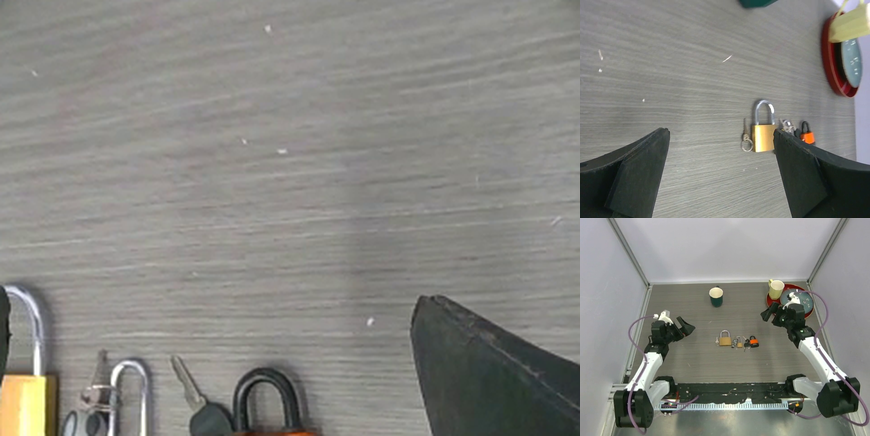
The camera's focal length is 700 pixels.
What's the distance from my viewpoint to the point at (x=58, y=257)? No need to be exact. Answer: 386 mm.
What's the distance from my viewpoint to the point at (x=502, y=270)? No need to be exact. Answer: 296 mm.
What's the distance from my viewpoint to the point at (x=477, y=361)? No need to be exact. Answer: 117 mm.
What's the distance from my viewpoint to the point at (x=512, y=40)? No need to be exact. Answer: 306 mm.
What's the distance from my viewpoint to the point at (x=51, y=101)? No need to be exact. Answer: 403 mm.
